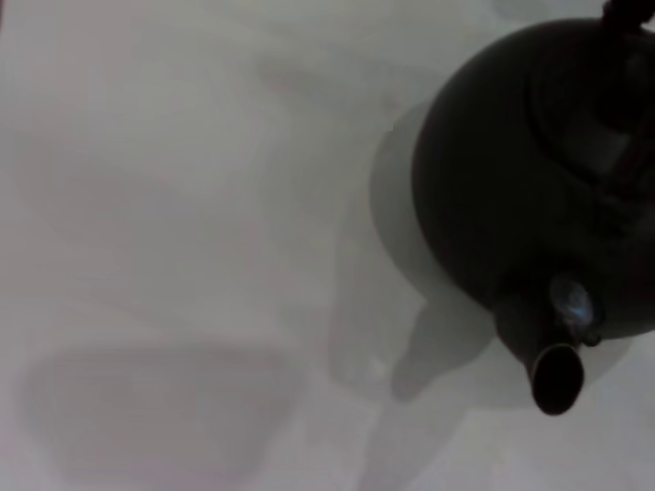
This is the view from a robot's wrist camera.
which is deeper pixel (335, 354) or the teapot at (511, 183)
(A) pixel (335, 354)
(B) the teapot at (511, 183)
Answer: A
